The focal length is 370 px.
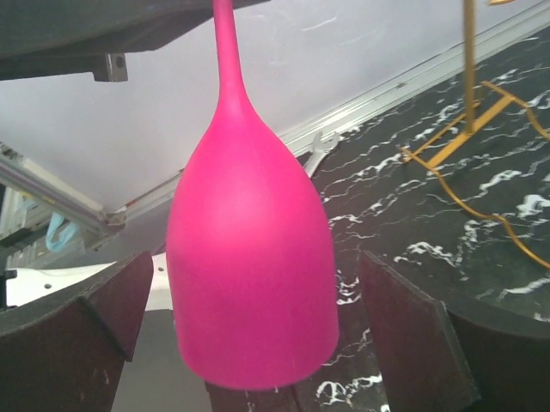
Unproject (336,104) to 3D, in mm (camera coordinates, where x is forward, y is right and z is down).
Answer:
(744, 121, -201)

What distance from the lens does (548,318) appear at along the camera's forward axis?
1.407 feet

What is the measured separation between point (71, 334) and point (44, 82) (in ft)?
1.895

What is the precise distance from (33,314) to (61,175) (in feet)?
2.291

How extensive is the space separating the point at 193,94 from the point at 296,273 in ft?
1.825

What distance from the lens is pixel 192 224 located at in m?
0.146

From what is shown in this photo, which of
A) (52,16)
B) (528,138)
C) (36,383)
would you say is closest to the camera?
(36,383)

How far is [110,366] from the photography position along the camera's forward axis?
10.5 cm

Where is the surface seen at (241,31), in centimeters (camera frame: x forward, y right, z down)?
(57.5, -5.2, -27.0)

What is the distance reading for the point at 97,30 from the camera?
0.137m

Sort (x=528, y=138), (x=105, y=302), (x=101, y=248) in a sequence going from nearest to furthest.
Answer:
(x=105, y=302) < (x=528, y=138) < (x=101, y=248)

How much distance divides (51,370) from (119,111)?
608mm

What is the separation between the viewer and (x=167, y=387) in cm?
55.7

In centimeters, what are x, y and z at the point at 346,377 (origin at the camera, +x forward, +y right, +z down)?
(47.5, 9.1, 21.9)

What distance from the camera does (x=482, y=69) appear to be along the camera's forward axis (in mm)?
619

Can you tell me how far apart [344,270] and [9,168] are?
565 millimetres

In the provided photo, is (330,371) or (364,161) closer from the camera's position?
(330,371)

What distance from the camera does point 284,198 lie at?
0.475 ft

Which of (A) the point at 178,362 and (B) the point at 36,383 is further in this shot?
(A) the point at 178,362

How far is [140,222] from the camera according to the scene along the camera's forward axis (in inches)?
29.55

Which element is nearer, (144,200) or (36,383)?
(36,383)

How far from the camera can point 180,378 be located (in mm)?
554

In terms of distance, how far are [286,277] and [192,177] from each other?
0.055 metres
